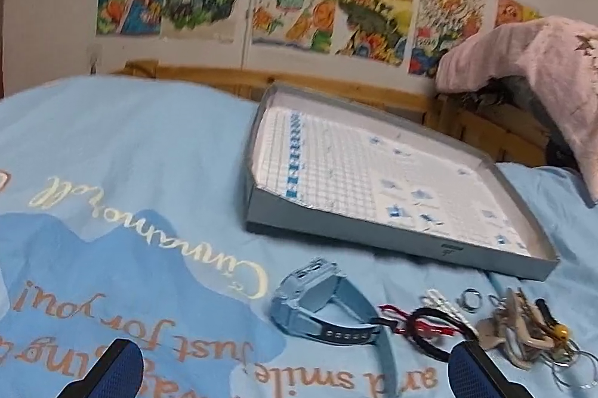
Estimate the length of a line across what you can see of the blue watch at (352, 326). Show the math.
Physical size: about 8.6 cm
Edges: (283, 280), (393, 354)
Apparent size = sqrt((393 - 283)^2 + (354 - 280)^2) = 133 px
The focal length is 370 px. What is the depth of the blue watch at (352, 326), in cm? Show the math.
Distance = focal length * physical size / apparent size = 370 * 8.6 / 133 = 23.9 cm
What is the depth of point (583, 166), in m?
0.48
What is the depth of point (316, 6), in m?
1.02
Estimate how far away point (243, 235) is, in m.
0.30
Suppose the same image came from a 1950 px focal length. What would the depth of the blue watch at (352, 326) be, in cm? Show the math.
Distance = focal length * physical size / apparent size = 1950 * 8.6 / 133 = 126.1 cm
